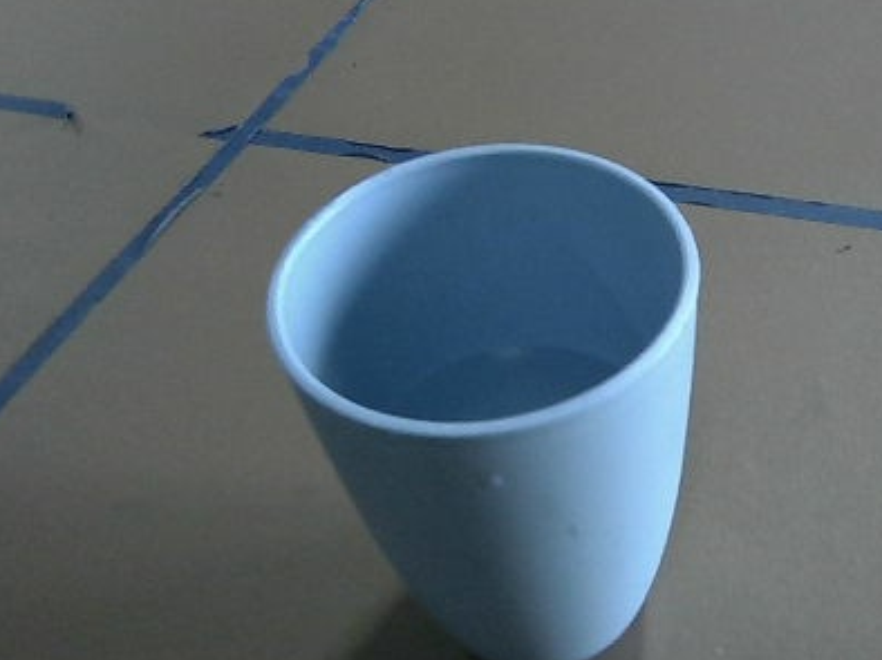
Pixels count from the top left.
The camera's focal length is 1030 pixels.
The width of the cup at pixel x=486, y=307 is 7.1 centimetres.
The actual length of the cup at pixel x=486, y=307 is close to 11.2 centimetres.
